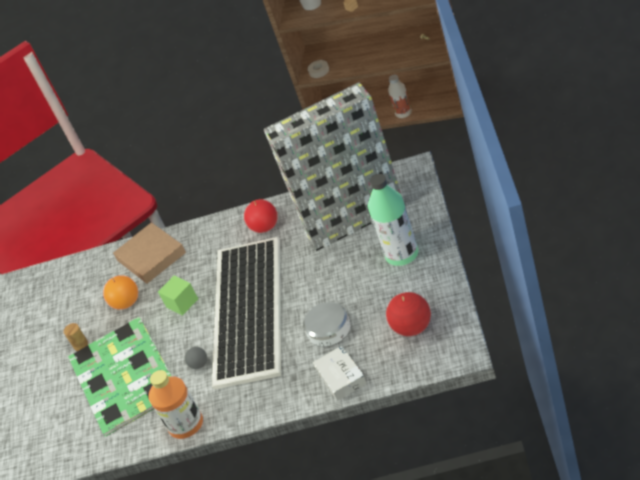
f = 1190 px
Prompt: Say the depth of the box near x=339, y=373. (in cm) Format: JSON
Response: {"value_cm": 211}

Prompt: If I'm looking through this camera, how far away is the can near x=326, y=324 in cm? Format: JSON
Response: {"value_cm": 219}

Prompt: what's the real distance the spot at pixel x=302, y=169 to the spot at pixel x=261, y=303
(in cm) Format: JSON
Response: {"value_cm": 27}

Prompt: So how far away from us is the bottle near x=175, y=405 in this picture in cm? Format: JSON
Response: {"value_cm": 208}

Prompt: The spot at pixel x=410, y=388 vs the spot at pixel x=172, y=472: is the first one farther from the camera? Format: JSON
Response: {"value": false}

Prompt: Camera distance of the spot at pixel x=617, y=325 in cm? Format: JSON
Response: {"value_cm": 309}

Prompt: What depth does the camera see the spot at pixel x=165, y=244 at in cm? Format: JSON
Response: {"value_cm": 249}

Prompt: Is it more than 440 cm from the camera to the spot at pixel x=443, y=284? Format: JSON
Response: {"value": false}

